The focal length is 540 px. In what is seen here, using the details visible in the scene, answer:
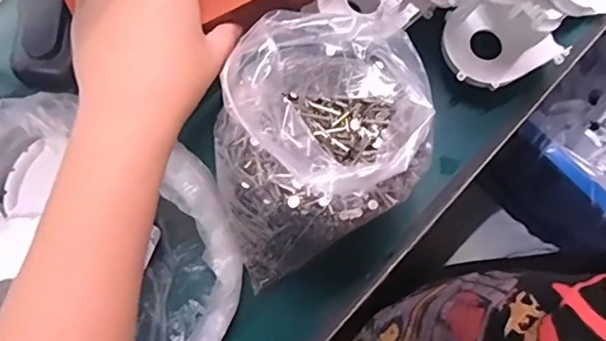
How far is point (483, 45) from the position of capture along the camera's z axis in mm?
389

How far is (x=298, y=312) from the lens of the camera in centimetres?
36.8

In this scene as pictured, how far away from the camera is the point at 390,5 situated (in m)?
0.380

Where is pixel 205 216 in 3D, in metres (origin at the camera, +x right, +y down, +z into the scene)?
(-0.062, 0.029, 0.344)

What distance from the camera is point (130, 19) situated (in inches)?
10.97

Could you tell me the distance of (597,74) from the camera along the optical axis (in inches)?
30.79

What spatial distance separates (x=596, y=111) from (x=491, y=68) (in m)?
0.525

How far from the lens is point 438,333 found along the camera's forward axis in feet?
1.098

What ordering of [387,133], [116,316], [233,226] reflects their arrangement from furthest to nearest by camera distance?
1. [233,226]
2. [387,133]
3. [116,316]

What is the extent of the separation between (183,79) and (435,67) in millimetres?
200

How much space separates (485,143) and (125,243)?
0.263 m

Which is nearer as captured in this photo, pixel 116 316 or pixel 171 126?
pixel 116 316

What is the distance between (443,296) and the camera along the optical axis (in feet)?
1.155

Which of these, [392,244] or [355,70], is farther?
[392,244]

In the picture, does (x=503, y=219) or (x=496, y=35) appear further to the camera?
(x=503, y=219)

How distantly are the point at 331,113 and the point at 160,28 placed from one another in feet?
0.347

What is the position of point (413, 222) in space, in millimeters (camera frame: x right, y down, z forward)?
(76, 36, 377)

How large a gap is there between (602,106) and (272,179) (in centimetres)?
69.1

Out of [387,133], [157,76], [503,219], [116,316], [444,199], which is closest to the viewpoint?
[116,316]

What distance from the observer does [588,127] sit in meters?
0.760

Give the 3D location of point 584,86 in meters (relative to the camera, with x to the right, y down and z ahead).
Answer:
(0.412, -0.123, 0.793)

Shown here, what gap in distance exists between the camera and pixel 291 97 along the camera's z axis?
0.313 m
